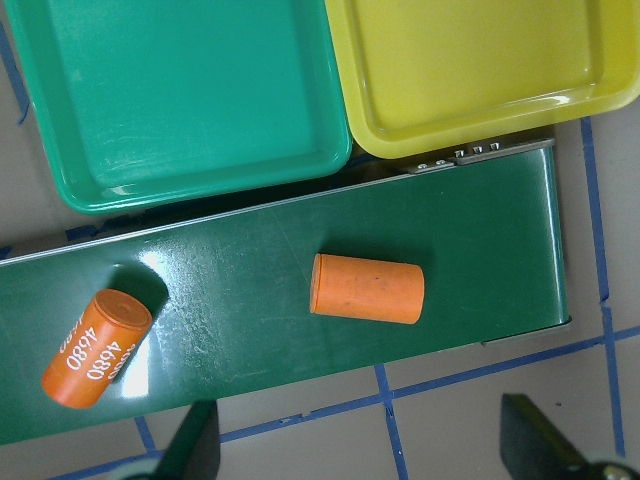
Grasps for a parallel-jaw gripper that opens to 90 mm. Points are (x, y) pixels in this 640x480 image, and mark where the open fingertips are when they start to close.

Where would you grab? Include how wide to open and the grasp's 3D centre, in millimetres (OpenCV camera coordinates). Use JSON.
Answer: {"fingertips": [[63, 322], [138, 367]], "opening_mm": 68, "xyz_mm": [-175, 84, 369]}

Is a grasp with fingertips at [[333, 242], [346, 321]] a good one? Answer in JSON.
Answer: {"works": true}

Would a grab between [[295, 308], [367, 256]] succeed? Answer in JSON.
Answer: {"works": false, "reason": "slips"}

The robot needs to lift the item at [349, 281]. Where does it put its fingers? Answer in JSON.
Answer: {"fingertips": [[357, 325], [370, 245]]}

